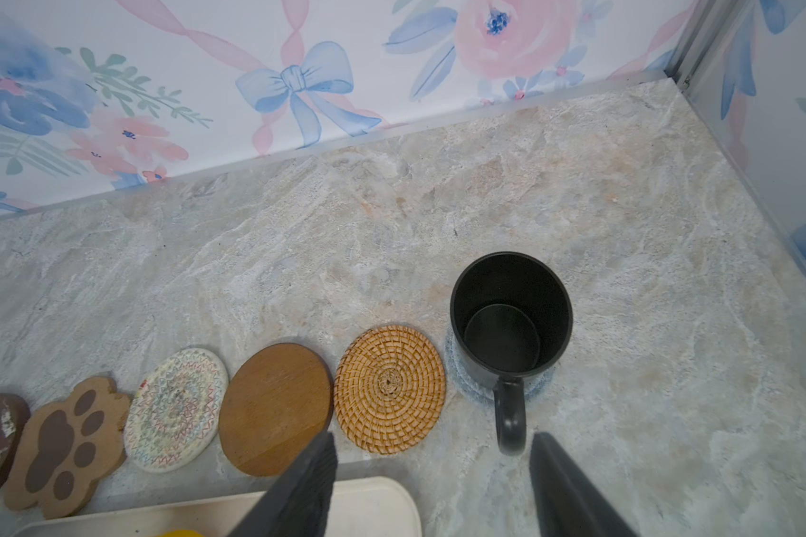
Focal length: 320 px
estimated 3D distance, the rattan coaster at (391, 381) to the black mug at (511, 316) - 0.126 meters.
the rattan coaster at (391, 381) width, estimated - 0.104 meters.
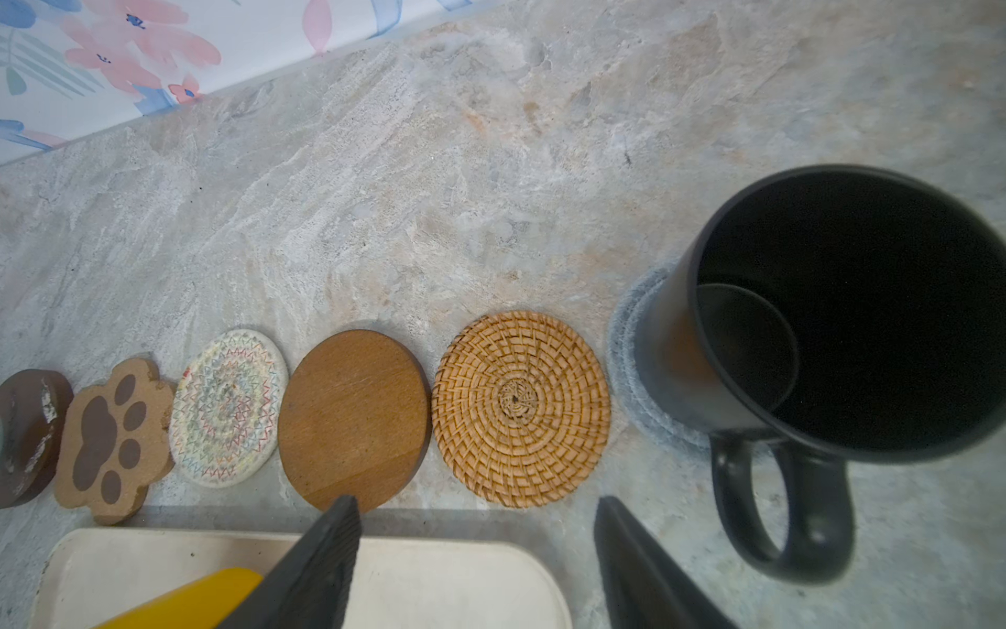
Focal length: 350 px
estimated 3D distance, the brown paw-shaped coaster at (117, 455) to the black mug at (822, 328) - 0.465 meters.
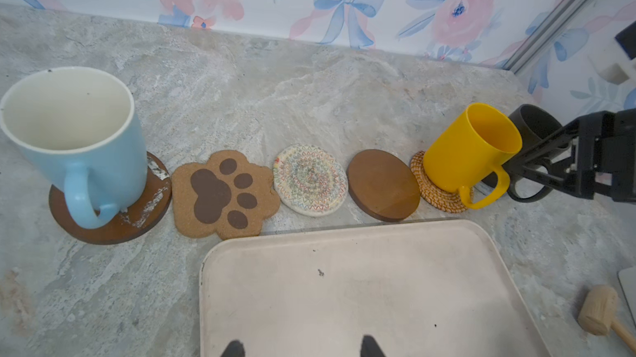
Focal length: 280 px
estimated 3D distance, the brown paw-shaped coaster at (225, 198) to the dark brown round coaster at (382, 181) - 0.214 meters.
